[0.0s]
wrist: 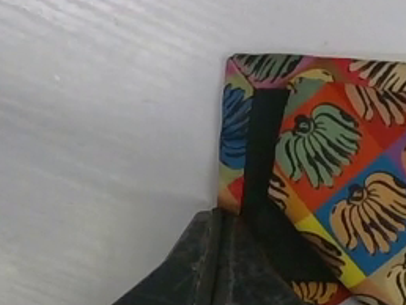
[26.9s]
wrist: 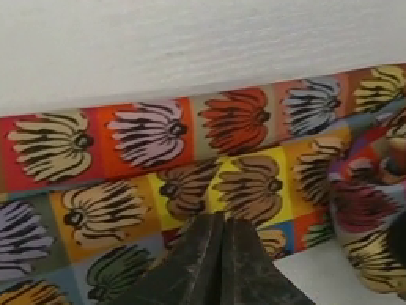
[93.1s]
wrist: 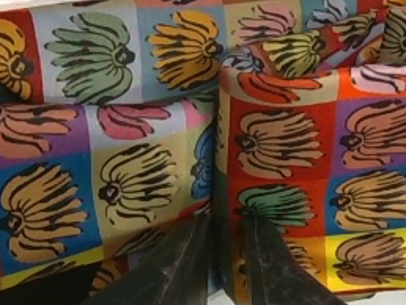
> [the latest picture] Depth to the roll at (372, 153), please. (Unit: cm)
13.3 cm
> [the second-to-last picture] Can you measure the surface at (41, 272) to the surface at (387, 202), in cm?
8.5 cm
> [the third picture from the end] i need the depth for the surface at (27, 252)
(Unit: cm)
15.1 cm
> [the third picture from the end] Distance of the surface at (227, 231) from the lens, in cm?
13.1 cm
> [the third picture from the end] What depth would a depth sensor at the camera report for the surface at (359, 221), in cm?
14.4 cm
